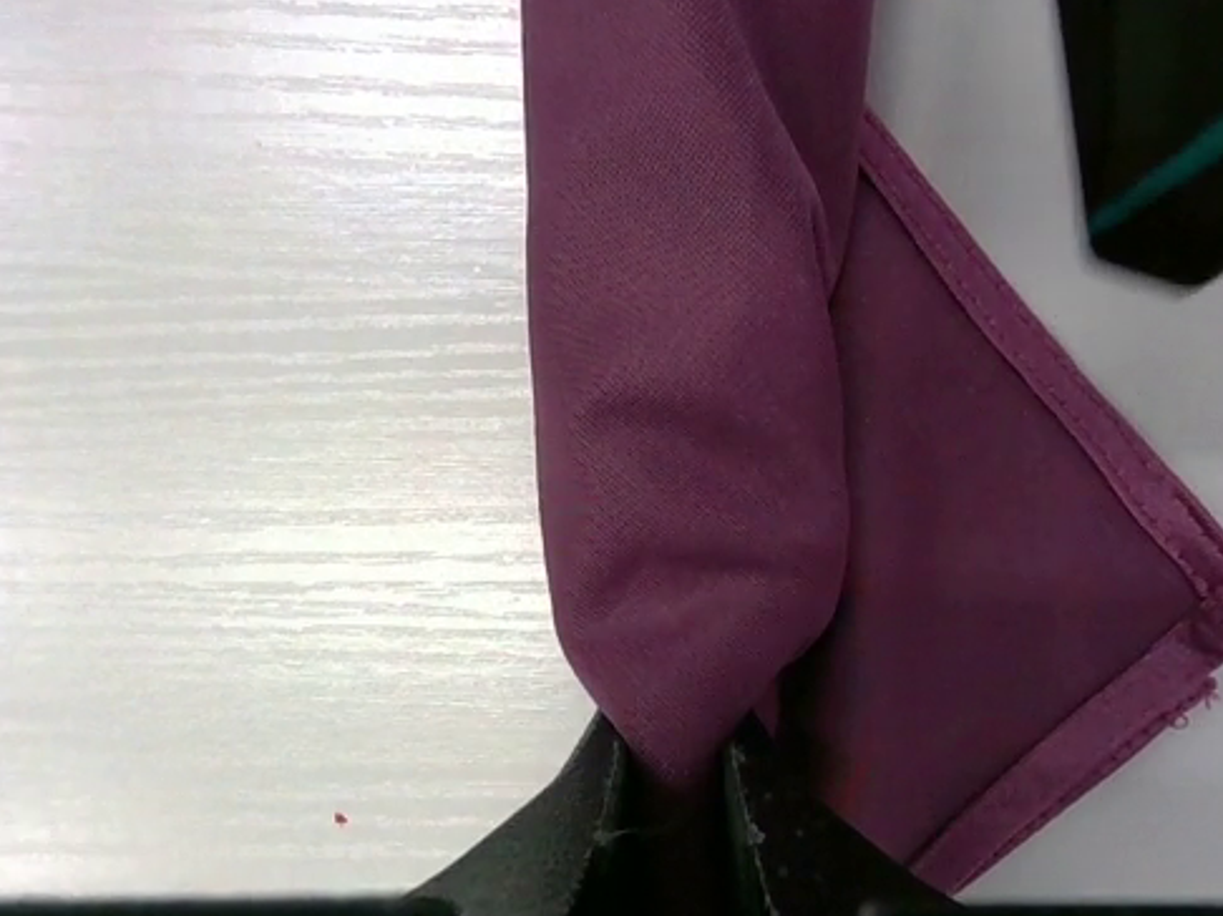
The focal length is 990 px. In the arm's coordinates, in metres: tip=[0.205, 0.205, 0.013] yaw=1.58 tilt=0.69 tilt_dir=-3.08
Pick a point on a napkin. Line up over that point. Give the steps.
Napkin: at (695, 446)
Going straight down, the gripper lands at: (677, 736)
Offset right in the image ≈ 0.003 m
Offset up in the image ≈ 0.044 m
Image right, in the arm's axes = (cos(yaw), sin(yaw)) = (cos(1.58), sin(1.58)) = (-0.009, 1.000)
Image up, in the arm's axes = (-sin(yaw), cos(yaw)) = (-1.000, -0.009)
Move = offset right × image right + offset up × image up = 0.003 × (-0.009, 1.000) + 0.044 × (-1.000, -0.009) = (-0.044, 0.003) m
Target = tip + move = (0.205, 0.205) + (-0.044, 0.003) = (0.161, 0.208) m
Length of the move = √((-0.044)² + 0.003²) = 0.044 m
Lined up before the move (within 0.02 m)? 0.044 ≥ 0.02, so no
